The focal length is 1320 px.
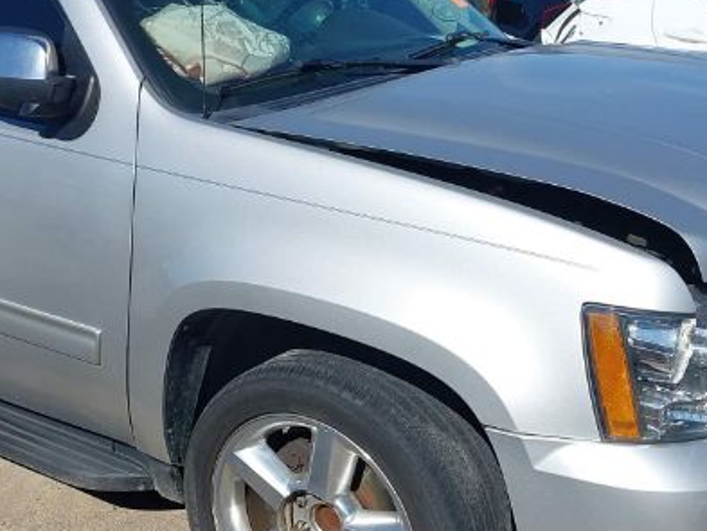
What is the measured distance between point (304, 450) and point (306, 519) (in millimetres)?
167

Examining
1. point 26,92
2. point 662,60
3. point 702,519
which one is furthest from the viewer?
point 662,60

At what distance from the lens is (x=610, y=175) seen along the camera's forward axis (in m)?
2.88

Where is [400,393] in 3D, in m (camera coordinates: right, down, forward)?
(0.10, 0.28, 2.93)

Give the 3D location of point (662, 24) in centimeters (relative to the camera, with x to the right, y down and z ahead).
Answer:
(162, -127, 721)

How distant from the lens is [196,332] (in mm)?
3260

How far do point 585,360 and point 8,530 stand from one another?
1996mm

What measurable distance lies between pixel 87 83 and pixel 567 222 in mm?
1306

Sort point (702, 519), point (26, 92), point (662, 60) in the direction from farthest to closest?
point (662, 60)
point (26, 92)
point (702, 519)

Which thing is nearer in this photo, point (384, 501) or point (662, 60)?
point (384, 501)

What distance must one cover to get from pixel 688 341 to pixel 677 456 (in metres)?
0.23

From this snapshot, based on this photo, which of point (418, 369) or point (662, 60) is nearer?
point (418, 369)

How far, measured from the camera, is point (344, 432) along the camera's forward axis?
9.74ft

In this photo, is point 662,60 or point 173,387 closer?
point 173,387

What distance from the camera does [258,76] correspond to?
11.4 feet

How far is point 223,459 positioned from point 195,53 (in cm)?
106

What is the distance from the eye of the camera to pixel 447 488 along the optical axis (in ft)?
9.35

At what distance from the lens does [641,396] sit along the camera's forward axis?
2.68 metres

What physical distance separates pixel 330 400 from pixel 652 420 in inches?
27.2

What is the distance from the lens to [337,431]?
2989mm

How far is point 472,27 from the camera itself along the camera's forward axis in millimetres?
4324

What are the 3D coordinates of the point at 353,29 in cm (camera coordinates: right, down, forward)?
(0, -69, 388)

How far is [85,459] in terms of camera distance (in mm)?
3530
